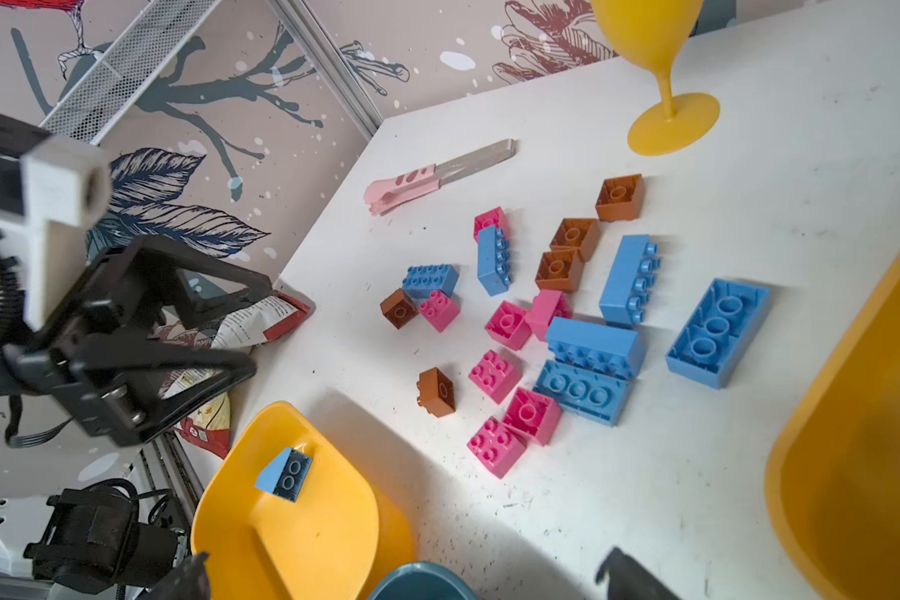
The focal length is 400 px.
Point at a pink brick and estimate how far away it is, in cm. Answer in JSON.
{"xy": [495, 445], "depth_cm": 31.3}
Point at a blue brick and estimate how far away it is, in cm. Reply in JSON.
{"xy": [713, 342], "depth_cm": 25.6}
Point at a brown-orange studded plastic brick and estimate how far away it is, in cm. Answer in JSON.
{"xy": [622, 191], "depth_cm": 35.9}
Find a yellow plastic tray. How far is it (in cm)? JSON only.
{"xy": [302, 558], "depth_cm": 39.2}
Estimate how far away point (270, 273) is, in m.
0.828
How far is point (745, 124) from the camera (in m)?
0.341
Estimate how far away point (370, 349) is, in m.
0.492
